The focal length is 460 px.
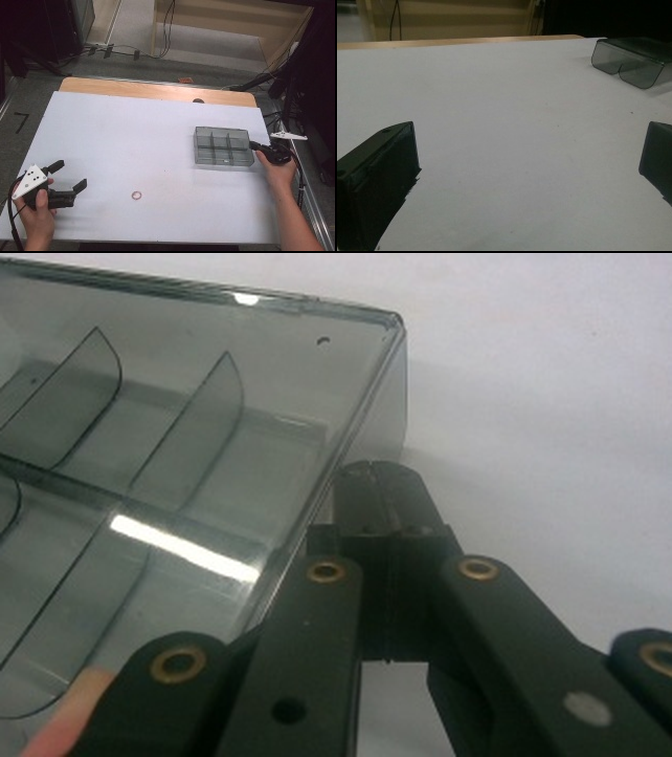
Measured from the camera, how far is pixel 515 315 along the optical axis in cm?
17.6

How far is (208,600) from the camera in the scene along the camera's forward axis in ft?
0.412

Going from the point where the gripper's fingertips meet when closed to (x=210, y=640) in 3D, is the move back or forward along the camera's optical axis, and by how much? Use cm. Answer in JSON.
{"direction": "back", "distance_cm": 5.1}

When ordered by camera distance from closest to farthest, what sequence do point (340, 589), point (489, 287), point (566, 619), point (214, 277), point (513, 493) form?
point (340, 589), point (566, 619), point (513, 493), point (489, 287), point (214, 277)

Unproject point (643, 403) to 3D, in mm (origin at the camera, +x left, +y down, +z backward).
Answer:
(-100, -33, -146)

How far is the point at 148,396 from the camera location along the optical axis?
193mm

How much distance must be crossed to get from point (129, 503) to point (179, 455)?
0.025 m

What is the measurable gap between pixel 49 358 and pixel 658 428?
246 mm

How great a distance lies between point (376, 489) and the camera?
9.6 centimetres

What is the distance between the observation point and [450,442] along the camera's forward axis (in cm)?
15.1

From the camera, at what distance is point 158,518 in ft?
0.501

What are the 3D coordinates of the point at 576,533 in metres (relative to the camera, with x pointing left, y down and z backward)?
(-0.068, 0.008, -0.127)

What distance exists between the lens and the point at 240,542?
0.449ft

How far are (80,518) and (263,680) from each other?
0.458 feet

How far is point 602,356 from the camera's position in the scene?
158 millimetres

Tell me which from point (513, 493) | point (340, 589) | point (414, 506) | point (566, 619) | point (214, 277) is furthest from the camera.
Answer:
point (214, 277)

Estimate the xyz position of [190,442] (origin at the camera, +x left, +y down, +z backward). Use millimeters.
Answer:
(55, -23, -173)

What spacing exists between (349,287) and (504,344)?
76 millimetres

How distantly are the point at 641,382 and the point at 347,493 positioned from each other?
0.396 ft

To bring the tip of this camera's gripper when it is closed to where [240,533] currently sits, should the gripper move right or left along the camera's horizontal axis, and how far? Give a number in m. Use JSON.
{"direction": "left", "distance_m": 0.039}

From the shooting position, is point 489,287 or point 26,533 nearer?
point 26,533

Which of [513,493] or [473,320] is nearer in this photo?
[513,493]

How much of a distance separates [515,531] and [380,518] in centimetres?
6.4

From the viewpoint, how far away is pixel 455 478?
0.143 m

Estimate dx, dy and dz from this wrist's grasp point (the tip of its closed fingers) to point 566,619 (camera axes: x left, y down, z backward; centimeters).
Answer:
(-4.9, 2.3, -0.4)

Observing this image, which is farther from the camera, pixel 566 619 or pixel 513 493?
pixel 513 493

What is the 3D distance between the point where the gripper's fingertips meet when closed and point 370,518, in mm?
28
